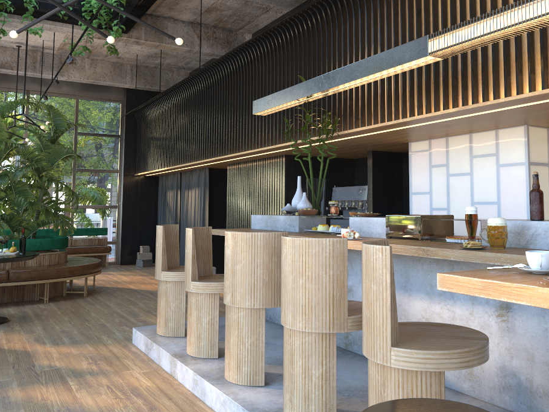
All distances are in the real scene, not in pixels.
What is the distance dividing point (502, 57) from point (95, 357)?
13.6 feet

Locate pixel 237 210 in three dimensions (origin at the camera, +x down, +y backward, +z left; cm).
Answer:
(6, -896, 60)

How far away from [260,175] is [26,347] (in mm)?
3976

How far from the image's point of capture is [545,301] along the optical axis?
1.45m

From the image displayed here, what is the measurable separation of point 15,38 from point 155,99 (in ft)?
8.91

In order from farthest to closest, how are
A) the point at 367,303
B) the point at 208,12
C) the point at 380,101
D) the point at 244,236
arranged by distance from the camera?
the point at 208,12 > the point at 380,101 > the point at 244,236 > the point at 367,303

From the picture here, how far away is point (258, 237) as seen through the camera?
3.51 m

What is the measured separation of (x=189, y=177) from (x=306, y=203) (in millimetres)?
6170

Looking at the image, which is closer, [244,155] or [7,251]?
[7,251]

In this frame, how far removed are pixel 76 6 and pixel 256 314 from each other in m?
6.34

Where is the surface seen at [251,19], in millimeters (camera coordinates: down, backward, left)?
(-3142, -8857, 396)

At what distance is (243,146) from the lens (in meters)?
7.65

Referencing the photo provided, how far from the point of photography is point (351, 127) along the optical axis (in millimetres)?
5335

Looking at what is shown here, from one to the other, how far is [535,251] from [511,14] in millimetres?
1741

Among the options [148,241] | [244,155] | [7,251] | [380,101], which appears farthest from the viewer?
[148,241]

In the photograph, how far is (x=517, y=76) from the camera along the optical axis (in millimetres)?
3552

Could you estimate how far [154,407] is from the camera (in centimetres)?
366

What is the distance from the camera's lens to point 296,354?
2.90 metres

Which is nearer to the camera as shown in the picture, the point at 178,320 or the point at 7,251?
the point at 178,320

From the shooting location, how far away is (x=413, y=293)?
3672 mm

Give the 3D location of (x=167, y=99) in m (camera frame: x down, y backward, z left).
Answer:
(-2.11, -10.65, 2.11)

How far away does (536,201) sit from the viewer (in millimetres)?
2868
